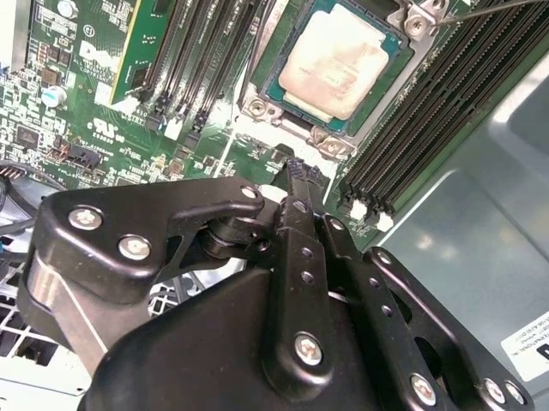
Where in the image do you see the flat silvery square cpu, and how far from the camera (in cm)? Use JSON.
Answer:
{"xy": [344, 59], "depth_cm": 16.1}

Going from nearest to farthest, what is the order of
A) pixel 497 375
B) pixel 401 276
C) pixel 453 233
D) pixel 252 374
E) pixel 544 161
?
pixel 252 374, pixel 497 375, pixel 401 276, pixel 544 161, pixel 453 233

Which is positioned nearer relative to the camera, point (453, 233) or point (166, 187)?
point (166, 187)

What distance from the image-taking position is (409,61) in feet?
0.55

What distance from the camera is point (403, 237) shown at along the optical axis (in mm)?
213

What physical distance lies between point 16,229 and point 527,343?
0.27m

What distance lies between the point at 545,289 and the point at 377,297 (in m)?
0.09

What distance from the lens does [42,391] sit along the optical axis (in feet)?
0.65

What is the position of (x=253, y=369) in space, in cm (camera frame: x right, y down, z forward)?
(-0.3, 3.0, 6.0)

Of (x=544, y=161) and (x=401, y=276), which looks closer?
(x=401, y=276)

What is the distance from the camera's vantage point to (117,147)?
0.643 ft

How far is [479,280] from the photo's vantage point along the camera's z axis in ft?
0.51

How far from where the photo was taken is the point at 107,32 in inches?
6.33

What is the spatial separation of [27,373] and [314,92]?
0.22 meters

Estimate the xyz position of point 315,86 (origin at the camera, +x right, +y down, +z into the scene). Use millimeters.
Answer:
(21, -58, 168)

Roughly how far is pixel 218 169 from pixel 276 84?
6.2cm

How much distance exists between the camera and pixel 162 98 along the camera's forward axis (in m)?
0.17

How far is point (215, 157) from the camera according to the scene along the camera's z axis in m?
0.20
